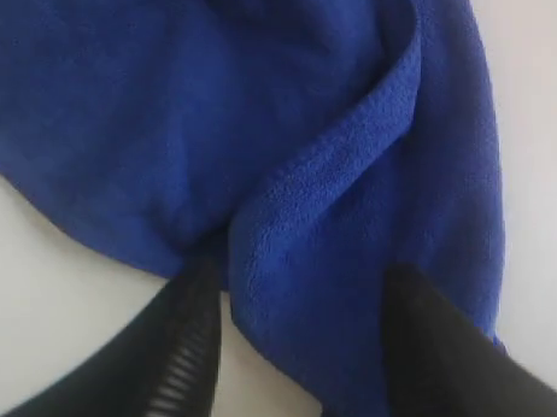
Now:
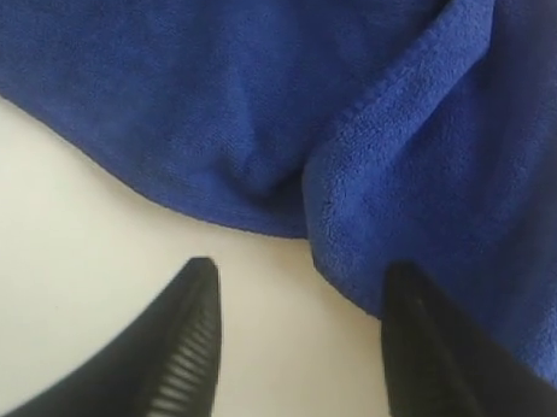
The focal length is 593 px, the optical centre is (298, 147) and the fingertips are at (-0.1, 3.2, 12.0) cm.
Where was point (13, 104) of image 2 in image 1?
out of view
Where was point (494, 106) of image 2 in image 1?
[411, 179]
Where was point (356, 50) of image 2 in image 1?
[292, 114]
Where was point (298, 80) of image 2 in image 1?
[235, 136]
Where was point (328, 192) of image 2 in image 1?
[253, 246]
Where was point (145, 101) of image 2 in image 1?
[83, 140]
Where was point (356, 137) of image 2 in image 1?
[285, 196]
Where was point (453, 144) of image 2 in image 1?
[372, 211]
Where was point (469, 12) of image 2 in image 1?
[396, 93]
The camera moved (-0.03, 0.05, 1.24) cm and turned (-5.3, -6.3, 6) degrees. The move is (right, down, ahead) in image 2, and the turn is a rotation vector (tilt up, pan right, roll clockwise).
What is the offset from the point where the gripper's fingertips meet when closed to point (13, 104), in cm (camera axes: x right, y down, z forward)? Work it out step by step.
Same point in image 1: out of view, so can't triangulate
Depth by eye ~ 25.2 cm
Right of the camera = (x - centre x) * depth / focal length = (13 - 298) * 25.2 / 593 = -12.1 cm
Down from the camera = (y - centre y) * depth / focal length = (104 - 147) * 25.2 / 593 = -1.8 cm
From the fingertips = (right, down, depth) - fingertips = (-12.1, -1.8, 25.2) - (-0.1, 3.2, 12.0) = (-12.0, -5.0, 13.2) cm
Is that point where the fingertips would close? no
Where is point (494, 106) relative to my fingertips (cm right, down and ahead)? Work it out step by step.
Same point in image 1: (411, 179)
Lens distortion: small, but the parallax is too slight for a reliable depth
Depth by eye ~ 22.4 cm
Right of the camera = (x - centre x) * depth / focal length = (494 - 298) * 22.4 / 593 = 7.4 cm
Down from the camera = (y - centre y) * depth / focal length = (106 - 147) * 22.4 / 593 = -1.5 cm
From the fingertips = (right, down, depth) - fingertips = (7.4, -1.5, 22.4) - (-0.1, 3.2, 12.0) = (7.5, -4.7, 10.4) cm
Is that point where the fingertips would close? no
